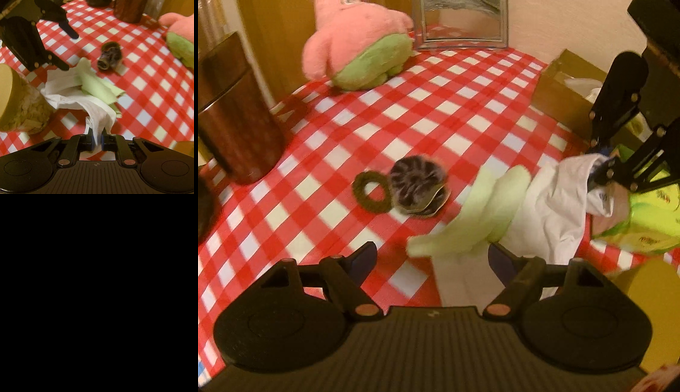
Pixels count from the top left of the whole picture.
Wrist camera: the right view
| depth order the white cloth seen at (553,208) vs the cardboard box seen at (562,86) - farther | the cardboard box |
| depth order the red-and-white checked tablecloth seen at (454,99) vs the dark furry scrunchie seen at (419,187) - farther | the red-and-white checked tablecloth |
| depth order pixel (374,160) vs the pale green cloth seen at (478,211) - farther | pixel (374,160) |
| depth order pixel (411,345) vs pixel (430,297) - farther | pixel (430,297) |
